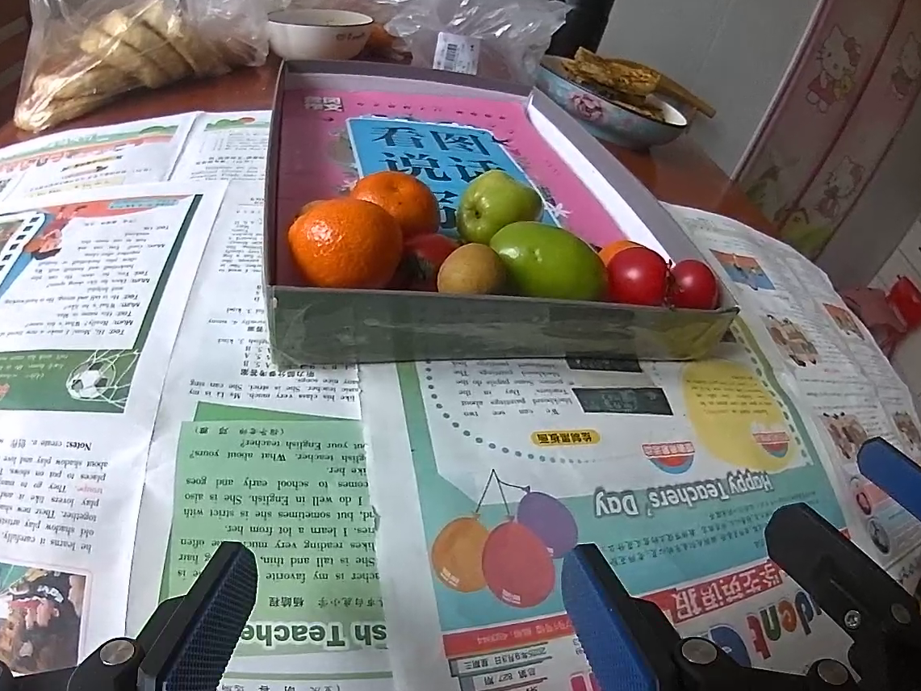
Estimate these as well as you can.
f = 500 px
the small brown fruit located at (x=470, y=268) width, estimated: 2.4 centimetres
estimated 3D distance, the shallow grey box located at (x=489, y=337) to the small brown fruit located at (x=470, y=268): 3.1 centimetres
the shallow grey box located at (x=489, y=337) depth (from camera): 19.3 centimetres
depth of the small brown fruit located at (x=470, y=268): 17.5 centimetres
